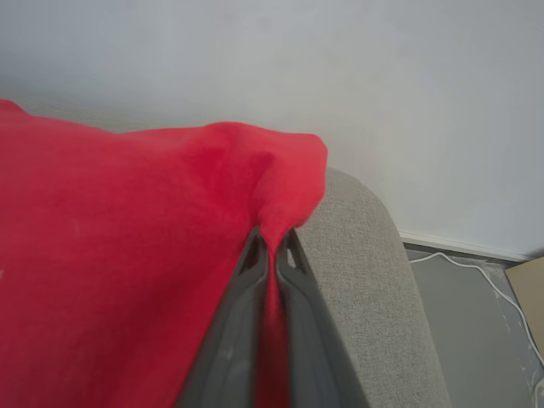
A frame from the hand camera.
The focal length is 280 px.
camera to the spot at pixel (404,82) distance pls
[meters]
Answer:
0.312 m
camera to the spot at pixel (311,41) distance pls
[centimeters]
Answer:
28.6 cm
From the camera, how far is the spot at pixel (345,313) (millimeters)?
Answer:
157 mm
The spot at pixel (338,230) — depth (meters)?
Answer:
0.189 m
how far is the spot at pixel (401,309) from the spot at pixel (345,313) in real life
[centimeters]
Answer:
5.1 cm
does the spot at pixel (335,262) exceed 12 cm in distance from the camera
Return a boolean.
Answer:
True
